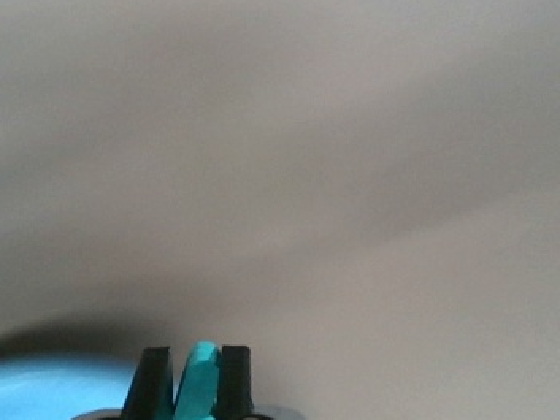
The difference in camera distance, the point at (351, 219) minus the teal foam letter at (194, 390), is 8.4 cm.
The point at (205, 210) sits 23.0 cm from the camera.
In camera coordinates, the point at (321, 268) has a depth of 24.5 cm.
Looking through the camera, the point at (46, 213) is about 22.4 cm away.
The distance between the lens and the point at (419, 217) is 24.0 cm.
